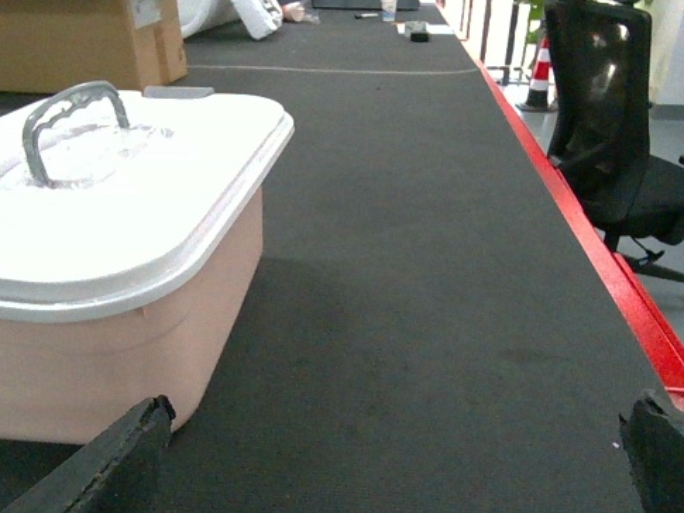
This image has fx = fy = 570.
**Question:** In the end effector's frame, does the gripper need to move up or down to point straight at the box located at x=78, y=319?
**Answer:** down

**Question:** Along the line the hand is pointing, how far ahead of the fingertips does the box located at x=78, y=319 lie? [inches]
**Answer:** 5.4 inches

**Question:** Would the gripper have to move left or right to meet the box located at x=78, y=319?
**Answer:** left

